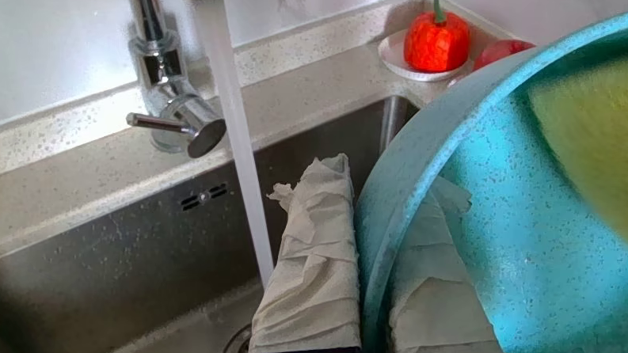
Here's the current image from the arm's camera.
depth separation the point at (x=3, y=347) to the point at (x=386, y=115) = 11.8 centimetres
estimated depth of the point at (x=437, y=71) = 57.9 centimetres
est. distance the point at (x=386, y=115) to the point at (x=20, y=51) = 37.1 centimetres
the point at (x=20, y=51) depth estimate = 44.5 centimetres
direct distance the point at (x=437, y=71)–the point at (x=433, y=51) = 2.3 centimetres
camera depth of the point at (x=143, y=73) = 45.6 centimetres
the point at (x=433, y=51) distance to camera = 57.2 centimetres
